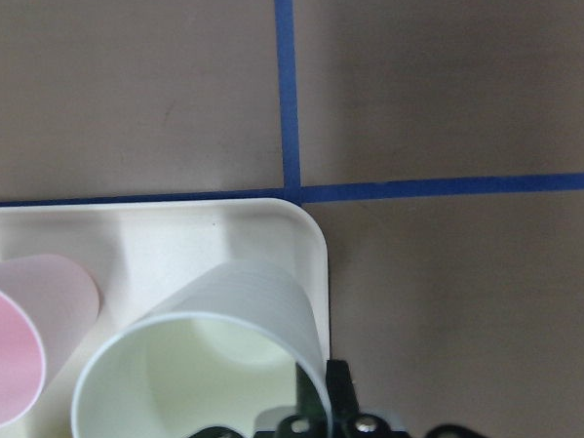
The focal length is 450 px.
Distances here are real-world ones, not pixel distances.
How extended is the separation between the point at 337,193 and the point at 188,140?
93 mm

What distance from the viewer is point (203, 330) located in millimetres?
206

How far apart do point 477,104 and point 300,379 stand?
0.195 metres

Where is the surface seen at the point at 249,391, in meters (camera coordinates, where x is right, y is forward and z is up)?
(-0.019, 0.202, -0.078)

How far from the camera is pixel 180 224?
271 millimetres

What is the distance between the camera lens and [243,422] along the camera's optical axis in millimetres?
194

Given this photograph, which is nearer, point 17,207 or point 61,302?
point 61,302

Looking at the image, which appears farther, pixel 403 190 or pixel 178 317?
pixel 403 190

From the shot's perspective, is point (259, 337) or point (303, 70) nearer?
point (259, 337)

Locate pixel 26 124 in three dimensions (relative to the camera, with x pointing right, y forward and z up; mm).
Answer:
(-155, 265, 55)

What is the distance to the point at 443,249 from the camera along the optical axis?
0.275 metres

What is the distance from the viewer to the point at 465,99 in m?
0.260

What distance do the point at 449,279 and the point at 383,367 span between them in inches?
2.77

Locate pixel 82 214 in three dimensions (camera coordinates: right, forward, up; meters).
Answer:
(-0.124, 0.268, 0.003)

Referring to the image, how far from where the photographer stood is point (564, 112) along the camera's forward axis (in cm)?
26.1

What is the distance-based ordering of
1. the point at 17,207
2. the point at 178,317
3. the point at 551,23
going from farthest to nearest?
the point at 17,207
the point at 551,23
the point at 178,317

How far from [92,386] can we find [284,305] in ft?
0.223

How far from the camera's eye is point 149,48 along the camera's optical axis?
25.7cm

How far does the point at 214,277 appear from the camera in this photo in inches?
8.07

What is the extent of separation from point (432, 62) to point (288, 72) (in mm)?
82

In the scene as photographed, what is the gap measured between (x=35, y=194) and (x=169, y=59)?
0.374 feet

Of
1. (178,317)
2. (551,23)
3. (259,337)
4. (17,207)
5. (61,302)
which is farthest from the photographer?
(17,207)

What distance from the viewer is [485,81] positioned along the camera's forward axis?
25.8 cm
